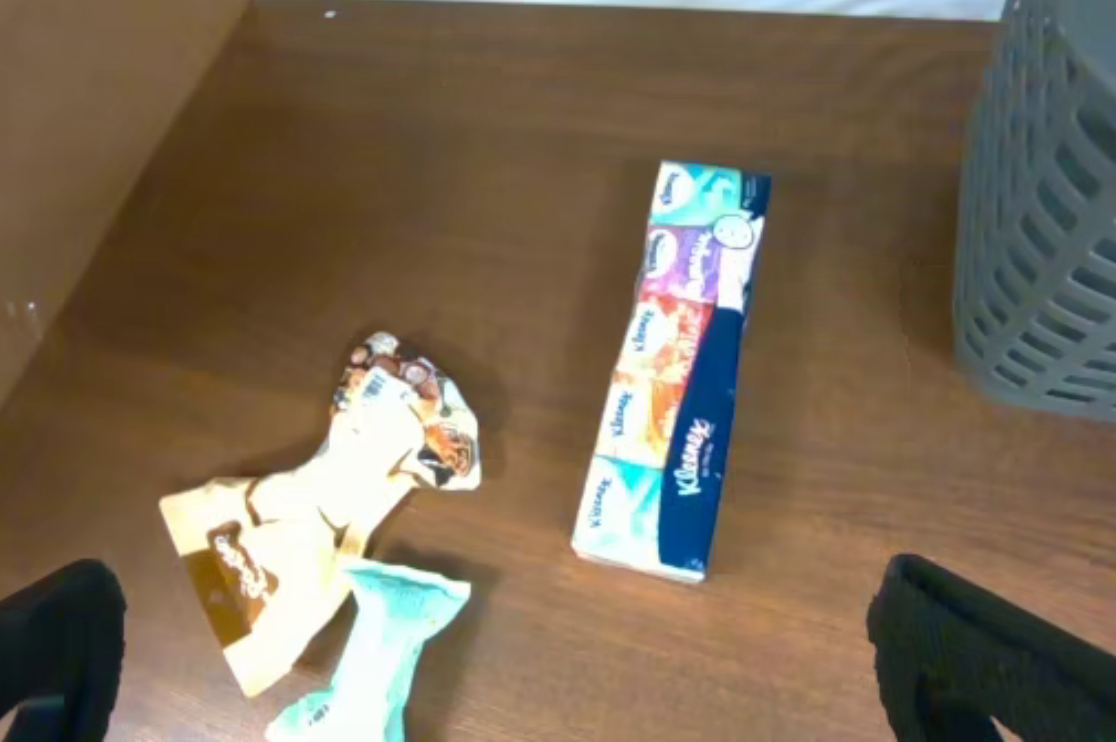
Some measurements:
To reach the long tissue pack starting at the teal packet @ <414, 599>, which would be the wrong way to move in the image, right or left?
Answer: left
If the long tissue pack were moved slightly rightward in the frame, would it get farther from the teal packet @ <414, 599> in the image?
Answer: yes
